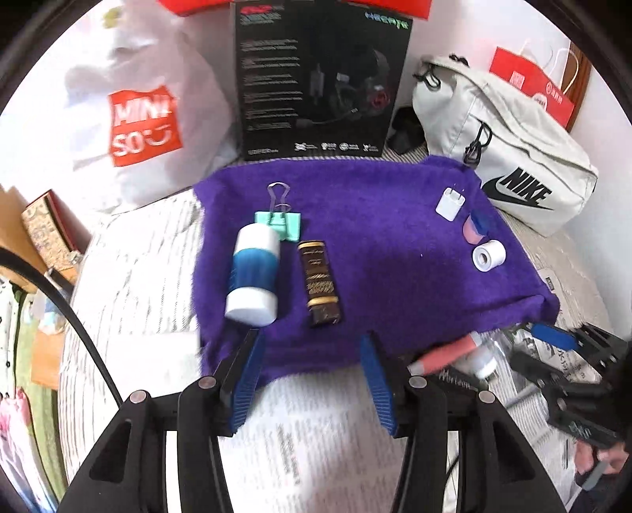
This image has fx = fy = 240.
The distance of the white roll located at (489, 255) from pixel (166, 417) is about 28.0 centimetres.
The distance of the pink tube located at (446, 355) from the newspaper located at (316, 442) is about 11.3 centimetres.
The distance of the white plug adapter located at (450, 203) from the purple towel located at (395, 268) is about 12.1 centimetres.
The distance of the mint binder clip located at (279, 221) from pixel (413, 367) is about 16.6 centimetres.
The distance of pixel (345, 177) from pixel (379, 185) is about 4.4 centimetres.
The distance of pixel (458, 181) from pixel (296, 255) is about 24.6 centimetres.
